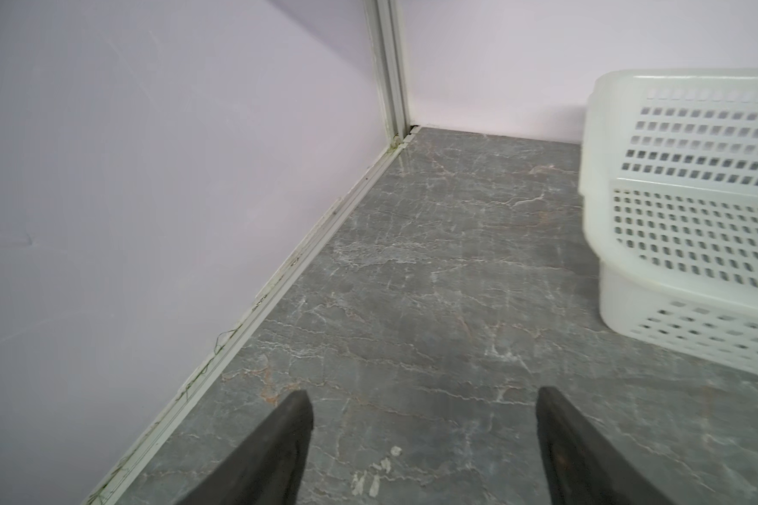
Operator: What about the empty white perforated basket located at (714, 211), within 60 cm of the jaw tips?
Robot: Yes
